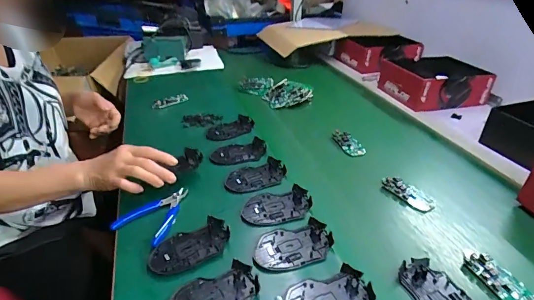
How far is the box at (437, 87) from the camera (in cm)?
98.0
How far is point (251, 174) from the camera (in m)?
0.61
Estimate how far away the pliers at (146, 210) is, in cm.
54.5
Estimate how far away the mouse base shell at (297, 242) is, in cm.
48.4
